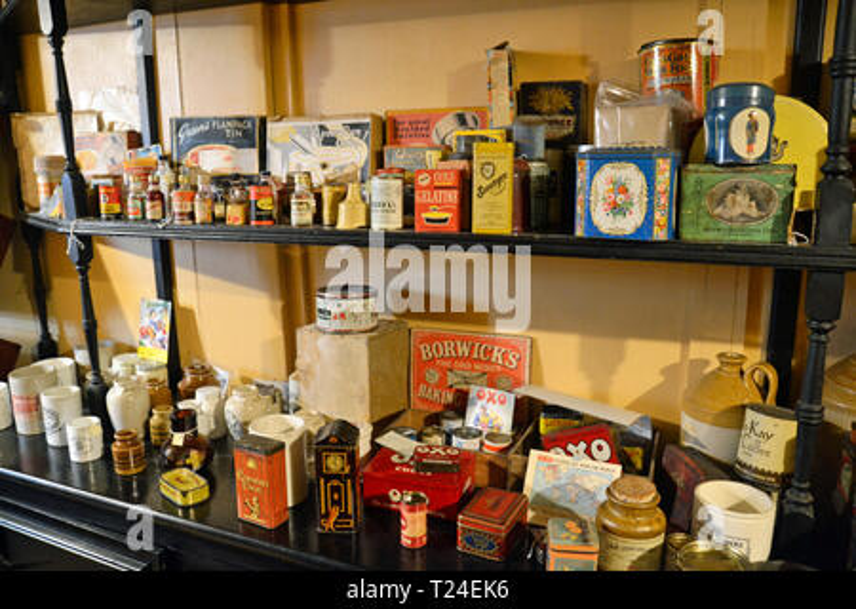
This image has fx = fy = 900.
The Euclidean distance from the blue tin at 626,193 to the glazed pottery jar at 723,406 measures 0.4 meters.
